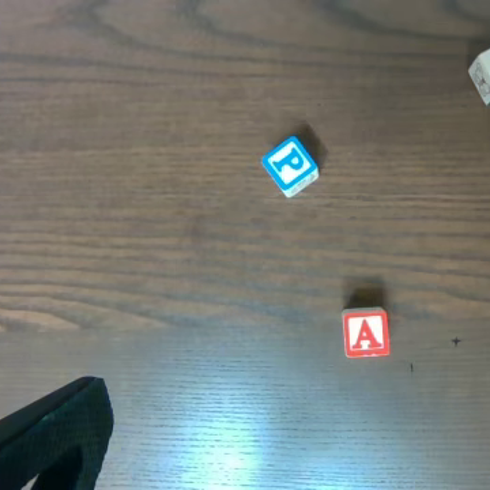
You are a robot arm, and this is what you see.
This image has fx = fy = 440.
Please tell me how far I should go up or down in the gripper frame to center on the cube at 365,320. Move the gripper 10.5 cm down.
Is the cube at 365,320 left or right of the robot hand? That's right.
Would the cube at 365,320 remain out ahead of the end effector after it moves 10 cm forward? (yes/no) Yes.
